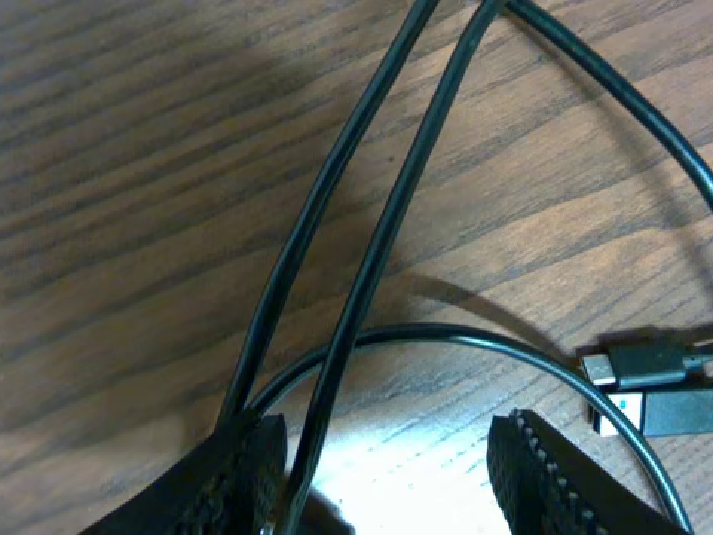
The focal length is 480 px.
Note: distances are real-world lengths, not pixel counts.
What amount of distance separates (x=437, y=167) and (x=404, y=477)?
83 mm

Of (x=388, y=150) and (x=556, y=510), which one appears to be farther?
(x=388, y=150)

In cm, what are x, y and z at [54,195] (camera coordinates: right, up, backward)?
(-7.2, 1.7, -12.0)

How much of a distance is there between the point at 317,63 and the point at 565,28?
7.0 cm

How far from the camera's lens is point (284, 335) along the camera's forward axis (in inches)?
4.90

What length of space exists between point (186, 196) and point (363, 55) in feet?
0.192

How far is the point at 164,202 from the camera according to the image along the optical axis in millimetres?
122

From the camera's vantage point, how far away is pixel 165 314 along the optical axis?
0.400ft

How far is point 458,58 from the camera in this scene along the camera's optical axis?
5.08 inches

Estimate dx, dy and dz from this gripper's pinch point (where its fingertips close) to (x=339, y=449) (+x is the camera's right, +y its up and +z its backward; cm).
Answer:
(-1.0, -1.3, -3.1)

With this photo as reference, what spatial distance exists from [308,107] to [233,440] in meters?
0.083

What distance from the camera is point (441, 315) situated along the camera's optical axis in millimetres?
129

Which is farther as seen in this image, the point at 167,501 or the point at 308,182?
the point at 308,182

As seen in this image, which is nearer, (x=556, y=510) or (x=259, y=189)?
(x=556, y=510)

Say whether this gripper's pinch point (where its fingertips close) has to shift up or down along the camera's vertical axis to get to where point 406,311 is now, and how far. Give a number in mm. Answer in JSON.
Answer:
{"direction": "up", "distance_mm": 22}

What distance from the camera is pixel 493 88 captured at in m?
0.131

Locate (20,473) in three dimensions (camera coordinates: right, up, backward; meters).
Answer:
(-0.079, -0.049, -0.118)

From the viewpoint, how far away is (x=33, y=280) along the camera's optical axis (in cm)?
11.9

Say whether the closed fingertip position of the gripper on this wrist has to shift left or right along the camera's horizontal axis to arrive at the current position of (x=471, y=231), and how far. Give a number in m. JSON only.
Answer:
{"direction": "right", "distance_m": 0.026}

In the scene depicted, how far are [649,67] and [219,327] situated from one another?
142 millimetres

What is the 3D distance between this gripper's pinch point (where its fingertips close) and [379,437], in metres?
0.033

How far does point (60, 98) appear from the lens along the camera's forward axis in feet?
0.394

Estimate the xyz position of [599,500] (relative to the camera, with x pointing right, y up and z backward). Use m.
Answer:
(0.032, -0.031, -0.061)

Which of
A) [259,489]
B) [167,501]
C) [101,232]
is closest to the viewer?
[167,501]

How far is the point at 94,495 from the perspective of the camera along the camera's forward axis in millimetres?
120

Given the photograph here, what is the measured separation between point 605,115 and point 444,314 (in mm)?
74

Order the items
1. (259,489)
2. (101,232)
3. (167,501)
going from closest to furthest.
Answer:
(167,501)
(259,489)
(101,232)
